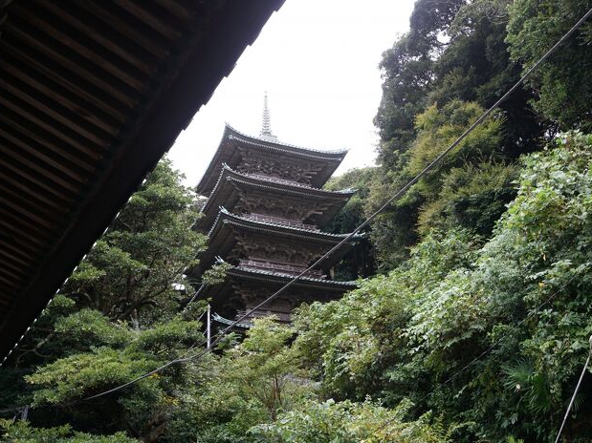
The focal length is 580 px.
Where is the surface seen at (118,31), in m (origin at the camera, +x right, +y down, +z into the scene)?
(-0.63, -0.67, 2.07)

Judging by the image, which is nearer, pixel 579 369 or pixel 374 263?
pixel 579 369

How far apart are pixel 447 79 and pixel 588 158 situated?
1260cm

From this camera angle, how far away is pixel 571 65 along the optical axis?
44.6ft

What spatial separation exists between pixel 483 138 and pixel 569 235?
31.9ft

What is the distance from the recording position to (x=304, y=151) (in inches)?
811

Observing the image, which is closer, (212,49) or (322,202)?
(212,49)

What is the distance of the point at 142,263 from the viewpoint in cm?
1235

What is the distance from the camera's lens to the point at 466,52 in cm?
2095

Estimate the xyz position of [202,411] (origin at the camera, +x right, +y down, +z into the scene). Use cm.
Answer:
(-149, 304, 930)

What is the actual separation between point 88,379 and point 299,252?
1120 cm

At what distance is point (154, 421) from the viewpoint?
9.52 meters

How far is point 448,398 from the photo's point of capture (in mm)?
9010

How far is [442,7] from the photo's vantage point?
23.5 m

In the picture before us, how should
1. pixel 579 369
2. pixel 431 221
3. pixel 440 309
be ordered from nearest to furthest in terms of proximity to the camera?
1. pixel 579 369
2. pixel 440 309
3. pixel 431 221

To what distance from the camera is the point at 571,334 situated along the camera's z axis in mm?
6884

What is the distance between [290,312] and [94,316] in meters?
8.20

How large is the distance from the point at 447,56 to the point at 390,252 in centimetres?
773

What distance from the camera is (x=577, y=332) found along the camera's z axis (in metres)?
6.80

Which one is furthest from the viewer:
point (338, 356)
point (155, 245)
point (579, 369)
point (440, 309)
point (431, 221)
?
point (431, 221)

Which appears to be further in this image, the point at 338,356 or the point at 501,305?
the point at 338,356

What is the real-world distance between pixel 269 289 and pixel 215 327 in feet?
6.41

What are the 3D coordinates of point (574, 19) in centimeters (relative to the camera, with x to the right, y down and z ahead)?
(618, -449, 1292)
